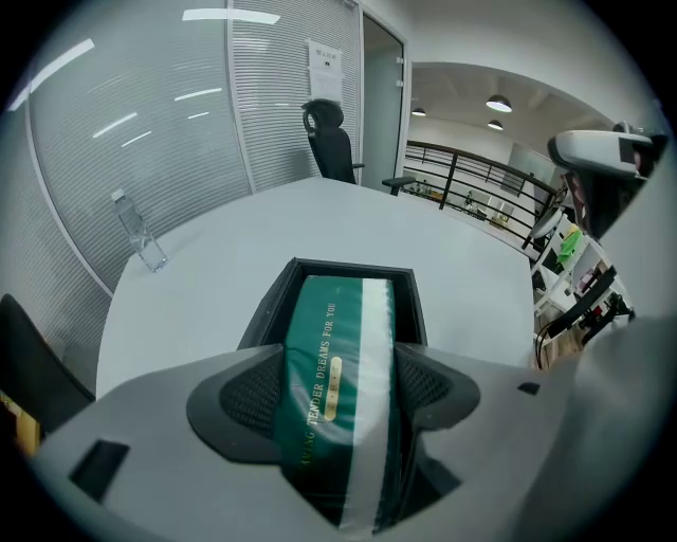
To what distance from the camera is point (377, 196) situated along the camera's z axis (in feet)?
1.826

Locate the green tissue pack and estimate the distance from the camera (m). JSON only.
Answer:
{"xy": [330, 355], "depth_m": 0.081}

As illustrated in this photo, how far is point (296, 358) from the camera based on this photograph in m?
0.082

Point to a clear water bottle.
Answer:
(133, 227)

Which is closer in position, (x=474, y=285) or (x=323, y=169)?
(x=474, y=285)

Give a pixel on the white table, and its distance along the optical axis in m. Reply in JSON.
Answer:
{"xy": [212, 265], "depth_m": 0.300}

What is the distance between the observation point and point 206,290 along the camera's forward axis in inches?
9.84

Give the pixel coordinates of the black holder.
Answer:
[267, 309]

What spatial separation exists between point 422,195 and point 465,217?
0.822m

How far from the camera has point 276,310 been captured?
0.118 metres

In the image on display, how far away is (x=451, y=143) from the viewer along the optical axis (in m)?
2.769

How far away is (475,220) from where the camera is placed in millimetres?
1866

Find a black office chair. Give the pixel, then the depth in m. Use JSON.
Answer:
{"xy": [334, 150], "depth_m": 0.709}

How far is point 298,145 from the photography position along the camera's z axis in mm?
928

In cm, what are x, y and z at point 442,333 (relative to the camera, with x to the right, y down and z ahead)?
(14.4, 8.8, 18.6)

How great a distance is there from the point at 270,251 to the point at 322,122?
0.830 meters

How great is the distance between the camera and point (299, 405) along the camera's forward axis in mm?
64

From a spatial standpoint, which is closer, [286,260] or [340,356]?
[340,356]

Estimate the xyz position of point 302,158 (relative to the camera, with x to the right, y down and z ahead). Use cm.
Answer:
(-25.4, -80.4, 99.8)

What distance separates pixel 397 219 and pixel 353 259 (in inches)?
8.46

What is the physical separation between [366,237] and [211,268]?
35.1cm

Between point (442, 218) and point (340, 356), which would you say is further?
point (442, 218)
